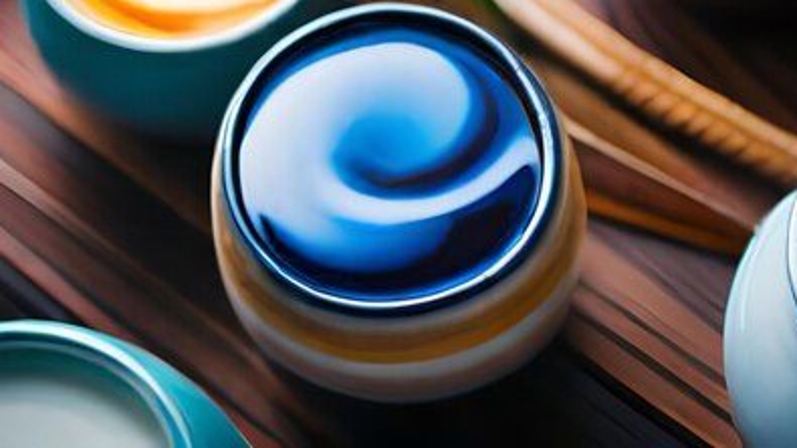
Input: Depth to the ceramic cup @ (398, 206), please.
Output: 657 mm
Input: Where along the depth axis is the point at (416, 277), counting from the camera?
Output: 646 mm
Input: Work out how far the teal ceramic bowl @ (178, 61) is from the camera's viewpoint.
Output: 694 mm
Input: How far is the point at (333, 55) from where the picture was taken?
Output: 678 mm
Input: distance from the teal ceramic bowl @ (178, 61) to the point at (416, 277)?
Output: 92 mm
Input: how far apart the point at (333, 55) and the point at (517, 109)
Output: 46 mm
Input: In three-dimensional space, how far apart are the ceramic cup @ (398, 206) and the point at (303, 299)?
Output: 33 mm
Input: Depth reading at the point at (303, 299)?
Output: 639 mm
